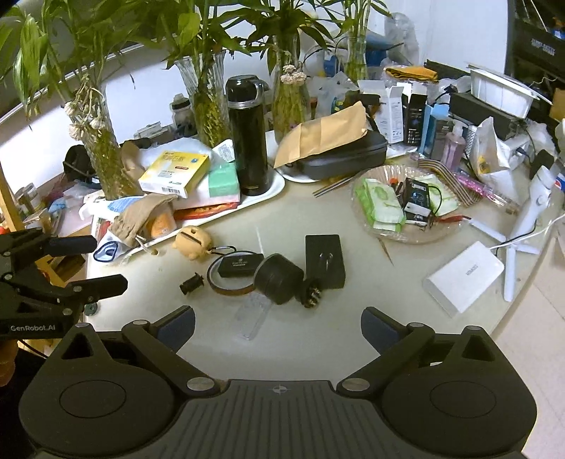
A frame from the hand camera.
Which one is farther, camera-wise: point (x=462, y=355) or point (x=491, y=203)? point (x=491, y=203)
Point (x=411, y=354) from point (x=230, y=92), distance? 45.4 cm
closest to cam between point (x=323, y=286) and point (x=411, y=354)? point (x=411, y=354)
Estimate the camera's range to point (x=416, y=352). 7.0 cm
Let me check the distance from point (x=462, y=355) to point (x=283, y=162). 48.3 cm
